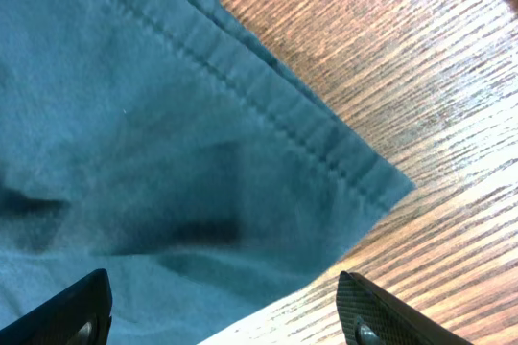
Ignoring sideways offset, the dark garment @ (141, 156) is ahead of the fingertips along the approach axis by 0.8 inches.
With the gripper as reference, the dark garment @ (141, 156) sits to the left.
